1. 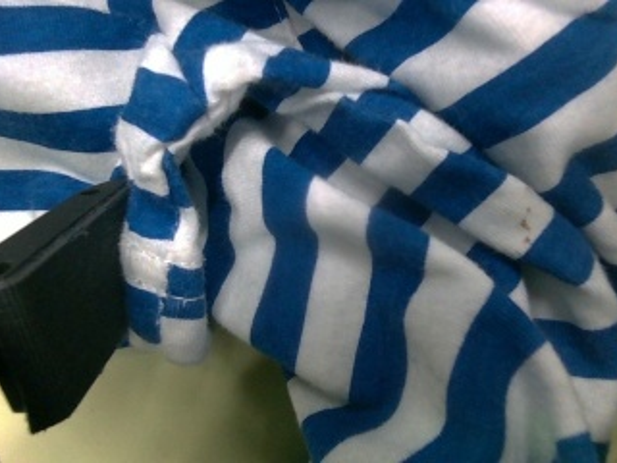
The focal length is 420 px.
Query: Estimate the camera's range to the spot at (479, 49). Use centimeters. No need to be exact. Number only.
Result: 5
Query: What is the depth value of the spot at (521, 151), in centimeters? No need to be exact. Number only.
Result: 5
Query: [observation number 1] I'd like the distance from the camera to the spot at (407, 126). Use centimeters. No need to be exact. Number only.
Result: 5
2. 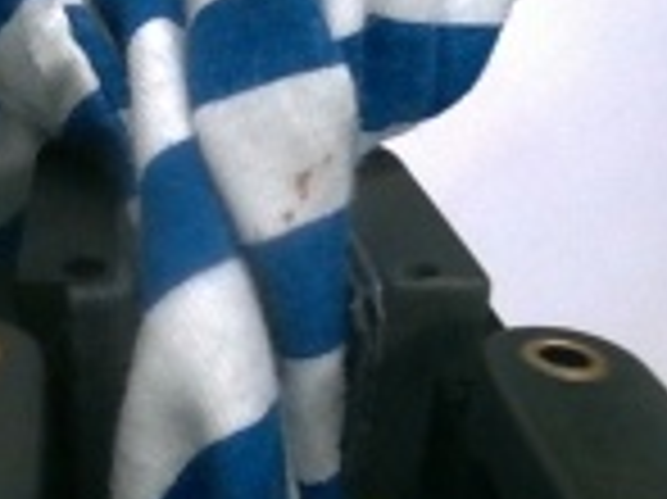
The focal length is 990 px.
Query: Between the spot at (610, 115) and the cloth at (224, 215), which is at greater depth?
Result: spot at (610, 115)
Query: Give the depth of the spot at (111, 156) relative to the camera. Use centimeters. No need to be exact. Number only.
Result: 9
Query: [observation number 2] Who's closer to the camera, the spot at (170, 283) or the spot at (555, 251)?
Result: spot at (170, 283)
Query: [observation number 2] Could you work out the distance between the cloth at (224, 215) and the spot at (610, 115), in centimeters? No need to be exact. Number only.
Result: 45
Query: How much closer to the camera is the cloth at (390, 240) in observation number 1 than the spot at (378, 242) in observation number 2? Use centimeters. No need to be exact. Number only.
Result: 4
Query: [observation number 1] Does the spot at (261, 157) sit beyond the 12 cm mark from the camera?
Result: No.
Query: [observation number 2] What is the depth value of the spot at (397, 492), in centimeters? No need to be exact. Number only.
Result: 9
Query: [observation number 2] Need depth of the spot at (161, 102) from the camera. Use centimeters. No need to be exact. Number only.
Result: 9
